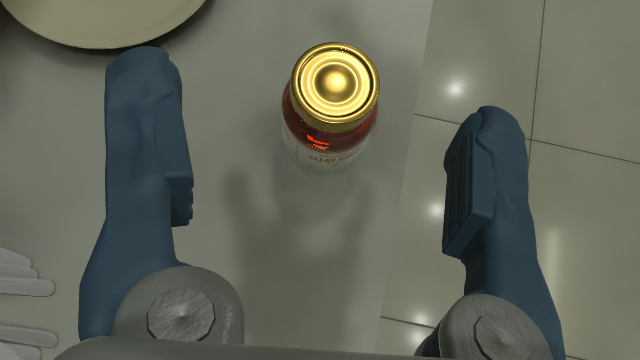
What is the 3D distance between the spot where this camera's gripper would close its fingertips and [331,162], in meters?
0.222

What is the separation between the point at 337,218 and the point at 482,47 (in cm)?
126.4

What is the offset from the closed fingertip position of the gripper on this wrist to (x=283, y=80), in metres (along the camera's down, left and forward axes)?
(-0.068, 0.033, 0.271)

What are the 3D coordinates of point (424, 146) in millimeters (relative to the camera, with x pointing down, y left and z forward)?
(-100, -312, 1346)

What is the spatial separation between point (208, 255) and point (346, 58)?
0.605 feet

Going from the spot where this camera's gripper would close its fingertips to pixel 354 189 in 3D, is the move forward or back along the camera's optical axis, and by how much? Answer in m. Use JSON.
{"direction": "forward", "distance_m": 0.253}

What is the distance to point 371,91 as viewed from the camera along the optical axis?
0.288 meters

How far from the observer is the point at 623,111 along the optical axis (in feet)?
4.651

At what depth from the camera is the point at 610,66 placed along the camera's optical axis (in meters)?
1.451

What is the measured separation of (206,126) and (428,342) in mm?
328

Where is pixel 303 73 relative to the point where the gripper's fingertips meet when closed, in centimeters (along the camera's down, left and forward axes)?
(-5.0, 1.2, 16.7)

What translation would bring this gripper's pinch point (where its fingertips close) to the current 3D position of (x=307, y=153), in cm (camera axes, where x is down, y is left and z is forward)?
(-0.1, 1.0, 21.1)

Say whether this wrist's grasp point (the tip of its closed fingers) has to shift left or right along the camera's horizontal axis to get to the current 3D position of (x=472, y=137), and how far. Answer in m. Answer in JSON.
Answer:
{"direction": "right", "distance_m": 0.038}

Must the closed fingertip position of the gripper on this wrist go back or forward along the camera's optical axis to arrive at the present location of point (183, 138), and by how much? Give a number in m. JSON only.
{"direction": "back", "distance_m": 0.031}

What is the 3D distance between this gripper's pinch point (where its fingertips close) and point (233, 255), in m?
0.257

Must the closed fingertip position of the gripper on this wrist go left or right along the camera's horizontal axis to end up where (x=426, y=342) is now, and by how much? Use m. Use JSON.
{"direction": "right", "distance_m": 0.018}

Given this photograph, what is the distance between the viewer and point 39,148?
1.197 feet

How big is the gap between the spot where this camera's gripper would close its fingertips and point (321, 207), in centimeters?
25.1

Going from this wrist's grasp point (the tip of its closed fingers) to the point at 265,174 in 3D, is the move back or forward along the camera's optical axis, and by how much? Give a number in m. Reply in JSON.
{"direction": "forward", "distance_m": 0.251}

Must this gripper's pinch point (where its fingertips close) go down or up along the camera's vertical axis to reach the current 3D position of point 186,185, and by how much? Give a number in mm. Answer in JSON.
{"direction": "down", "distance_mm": 20}
